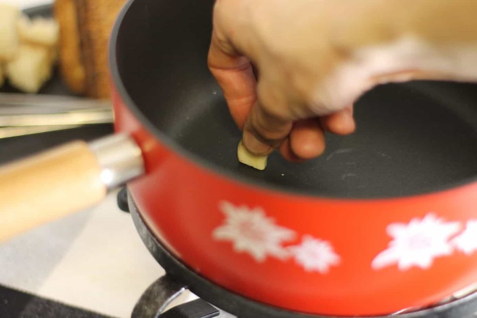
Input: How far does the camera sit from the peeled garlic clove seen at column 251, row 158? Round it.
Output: The camera is 16 inches from the peeled garlic clove seen at column 251, row 158.
